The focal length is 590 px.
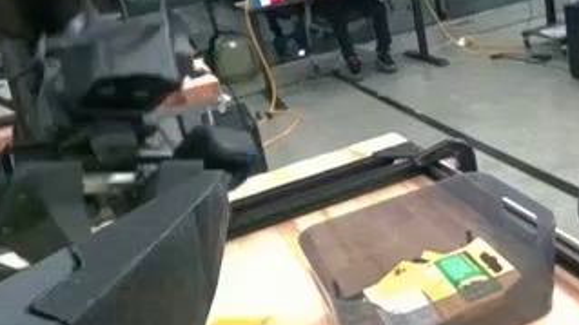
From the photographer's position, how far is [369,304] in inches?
18.01

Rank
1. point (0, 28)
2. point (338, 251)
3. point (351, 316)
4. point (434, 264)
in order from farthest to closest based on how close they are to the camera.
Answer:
point (338, 251)
point (434, 264)
point (351, 316)
point (0, 28)

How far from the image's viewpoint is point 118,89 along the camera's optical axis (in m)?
0.305

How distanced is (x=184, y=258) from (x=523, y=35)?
4.361 meters

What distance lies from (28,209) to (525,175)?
93.39 inches

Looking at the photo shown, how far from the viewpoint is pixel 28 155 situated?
0.297 meters

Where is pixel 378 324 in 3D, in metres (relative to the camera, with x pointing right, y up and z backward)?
(0.068, -0.120, -0.453)

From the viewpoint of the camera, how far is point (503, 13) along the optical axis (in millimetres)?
4803

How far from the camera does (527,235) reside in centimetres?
47.7

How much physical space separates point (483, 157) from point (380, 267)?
87.80 inches

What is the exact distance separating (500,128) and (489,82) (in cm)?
83.2

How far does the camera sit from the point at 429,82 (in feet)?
12.924

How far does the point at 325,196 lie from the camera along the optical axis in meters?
0.764

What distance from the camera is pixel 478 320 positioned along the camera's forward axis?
459mm

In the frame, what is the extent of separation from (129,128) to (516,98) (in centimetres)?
324.3

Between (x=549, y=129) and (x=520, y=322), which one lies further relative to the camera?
(x=549, y=129)

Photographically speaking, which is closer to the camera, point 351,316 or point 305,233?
point 351,316

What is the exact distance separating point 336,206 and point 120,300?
0.696 metres

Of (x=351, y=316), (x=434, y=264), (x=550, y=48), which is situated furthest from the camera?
(x=550, y=48)

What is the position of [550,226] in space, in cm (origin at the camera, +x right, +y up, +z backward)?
(21.2, -5.2, -46.2)

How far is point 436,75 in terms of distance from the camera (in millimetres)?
4044

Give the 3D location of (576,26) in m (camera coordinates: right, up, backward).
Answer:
(1.662, 0.782, -3.179)

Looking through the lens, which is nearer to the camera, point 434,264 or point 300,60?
point 434,264
